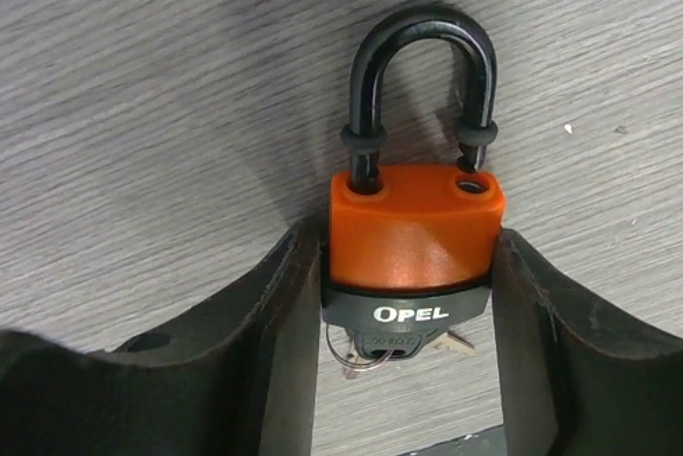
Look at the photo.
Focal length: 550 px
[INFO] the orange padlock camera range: 128 mm.
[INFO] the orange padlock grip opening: 41 mm.
